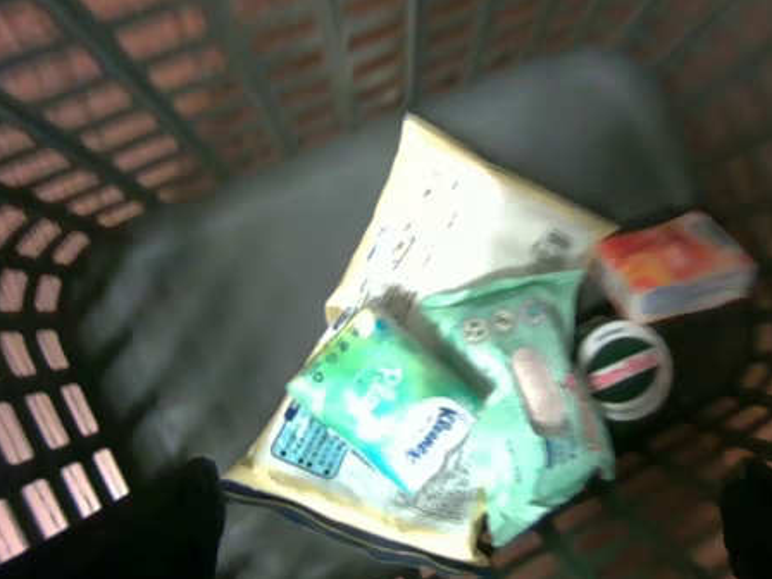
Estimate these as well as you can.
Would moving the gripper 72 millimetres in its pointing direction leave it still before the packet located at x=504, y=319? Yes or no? Yes
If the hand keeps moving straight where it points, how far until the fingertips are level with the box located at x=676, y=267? 208 millimetres
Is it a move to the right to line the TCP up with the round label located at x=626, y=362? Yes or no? Yes
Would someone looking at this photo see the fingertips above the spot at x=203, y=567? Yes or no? Yes
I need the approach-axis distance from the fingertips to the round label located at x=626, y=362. 197 millimetres
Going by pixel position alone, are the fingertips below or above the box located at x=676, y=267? Below
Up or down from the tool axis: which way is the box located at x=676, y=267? Down
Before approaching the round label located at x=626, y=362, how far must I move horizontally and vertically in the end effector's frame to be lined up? 90 millimetres to the right; 103 millimetres down
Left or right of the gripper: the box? Right
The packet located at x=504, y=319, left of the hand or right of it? Right
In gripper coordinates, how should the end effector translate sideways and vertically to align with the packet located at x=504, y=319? 18 millimetres to the right; 63 millimetres down
